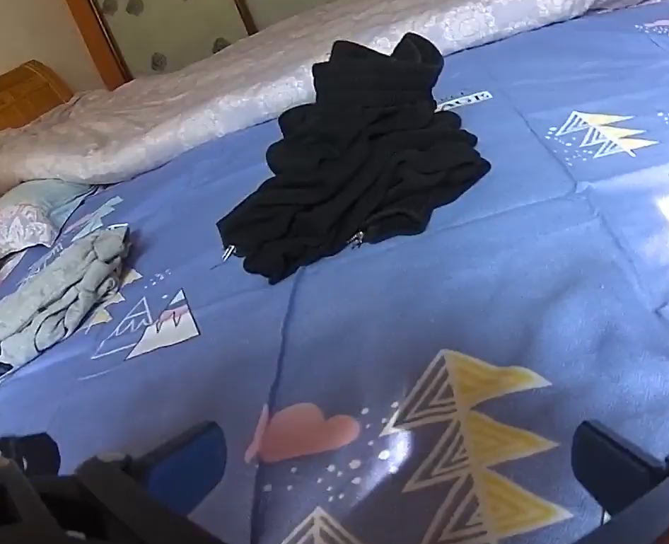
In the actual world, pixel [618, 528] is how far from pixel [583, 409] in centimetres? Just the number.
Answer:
18.8
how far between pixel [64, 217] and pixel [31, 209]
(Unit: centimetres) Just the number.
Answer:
8.7
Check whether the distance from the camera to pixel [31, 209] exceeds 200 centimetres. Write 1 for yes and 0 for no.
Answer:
0
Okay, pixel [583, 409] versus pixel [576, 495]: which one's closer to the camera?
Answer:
pixel [576, 495]
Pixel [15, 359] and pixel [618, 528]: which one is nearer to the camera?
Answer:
pixel [618, 528]
